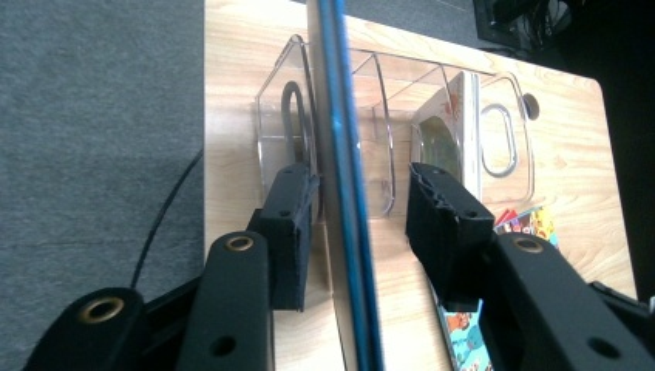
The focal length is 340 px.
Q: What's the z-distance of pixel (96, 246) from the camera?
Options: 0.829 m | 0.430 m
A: 0.829 m
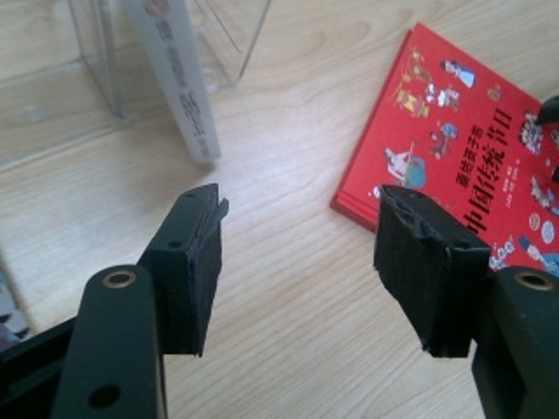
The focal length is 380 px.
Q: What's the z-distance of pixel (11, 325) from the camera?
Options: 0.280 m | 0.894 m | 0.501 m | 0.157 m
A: 0.157 m
